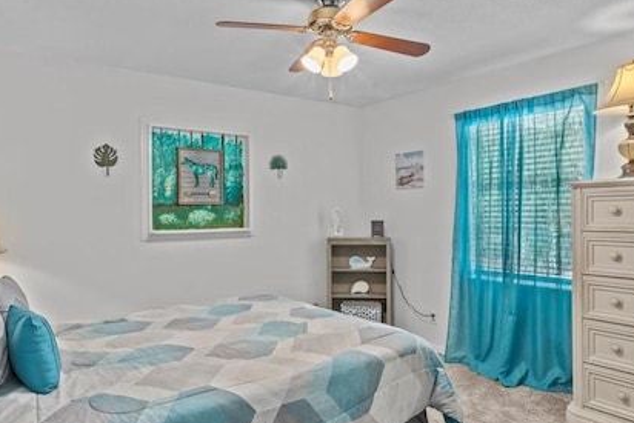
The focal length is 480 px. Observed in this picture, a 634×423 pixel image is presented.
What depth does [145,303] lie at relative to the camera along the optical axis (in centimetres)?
387

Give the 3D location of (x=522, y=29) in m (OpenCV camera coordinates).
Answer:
(1.28, -1.13, 3.04)

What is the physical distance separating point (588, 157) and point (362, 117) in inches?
94.2

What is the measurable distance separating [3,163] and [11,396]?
223 centimetres

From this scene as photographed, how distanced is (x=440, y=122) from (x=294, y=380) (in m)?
3.12

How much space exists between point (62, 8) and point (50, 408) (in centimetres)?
213

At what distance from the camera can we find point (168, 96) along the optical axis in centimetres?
401

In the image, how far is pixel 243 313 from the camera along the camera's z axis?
9.61ft

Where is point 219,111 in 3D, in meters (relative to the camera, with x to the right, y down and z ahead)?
(-0.87, -0.89, 4.28)

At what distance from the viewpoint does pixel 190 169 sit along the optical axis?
4101 mm

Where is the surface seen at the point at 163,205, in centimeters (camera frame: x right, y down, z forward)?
(-126, -5, 398)

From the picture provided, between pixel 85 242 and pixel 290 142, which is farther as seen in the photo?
pixel 290 142

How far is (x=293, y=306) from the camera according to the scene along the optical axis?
3.05 m

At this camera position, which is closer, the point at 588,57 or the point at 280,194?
the point at 588,57

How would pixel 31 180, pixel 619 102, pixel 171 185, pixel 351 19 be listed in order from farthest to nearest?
pixel 171 185, pixel 31 180, pixel 619 102, pixel 351 19

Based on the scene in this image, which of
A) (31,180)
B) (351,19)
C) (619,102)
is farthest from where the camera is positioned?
(31,180)

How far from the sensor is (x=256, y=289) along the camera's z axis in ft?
14.8

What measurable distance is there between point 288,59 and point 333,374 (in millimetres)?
2375

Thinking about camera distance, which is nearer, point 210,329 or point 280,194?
point 210,329

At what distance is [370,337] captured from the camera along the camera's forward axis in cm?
239

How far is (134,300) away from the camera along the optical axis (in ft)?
12.5

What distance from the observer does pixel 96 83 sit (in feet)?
12.0

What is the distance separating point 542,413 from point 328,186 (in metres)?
2.75
